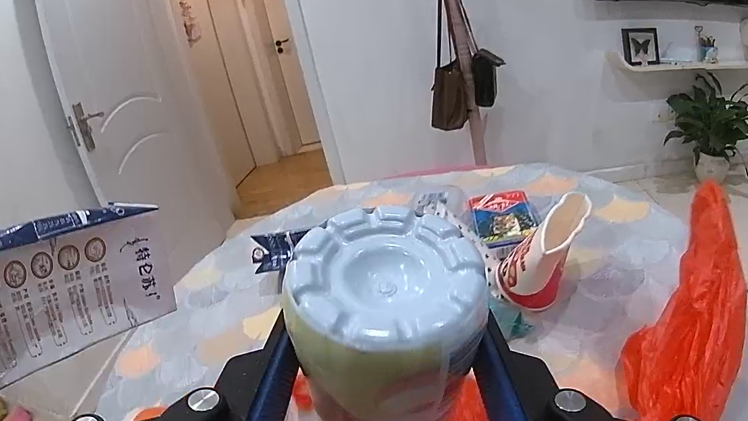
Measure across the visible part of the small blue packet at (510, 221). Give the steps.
Real span: about 6.0 cm
Endpoints: (474, 230), (536, 216)
Apparent span = sqrt((536 - 474)^2 + (230 - 216)^2) = 64 px
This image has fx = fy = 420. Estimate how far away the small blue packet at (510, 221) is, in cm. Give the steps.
Distance from the camera = focal length * real span / apparent span = 420 * 6.0 / 64 = 39.4 cm
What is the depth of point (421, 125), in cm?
184.1
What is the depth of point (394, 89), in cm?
177.3
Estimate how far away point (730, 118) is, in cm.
136.6
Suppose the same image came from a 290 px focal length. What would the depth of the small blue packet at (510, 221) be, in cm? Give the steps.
Distance from the camera = focal length * real span / apparent span = 290 * 6.0 / 64 = 27.2 cm
